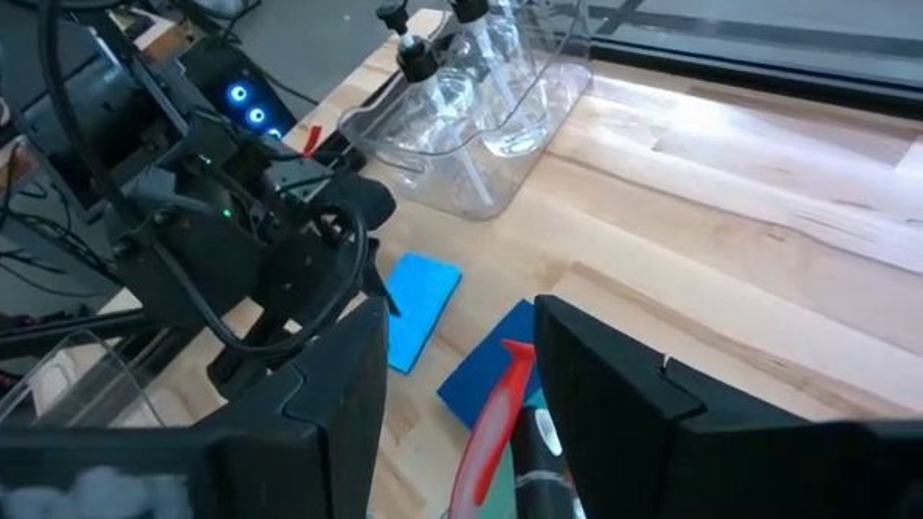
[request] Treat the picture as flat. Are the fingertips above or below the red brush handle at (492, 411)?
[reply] In the picture, the fingertips are above the red brush handle at (492, 411).
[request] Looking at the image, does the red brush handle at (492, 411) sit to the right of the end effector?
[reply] yep
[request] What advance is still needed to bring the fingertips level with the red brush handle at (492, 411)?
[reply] The approach-axis offset between the TCP and the red brush handle at (492, 411) is 12.8 cm.
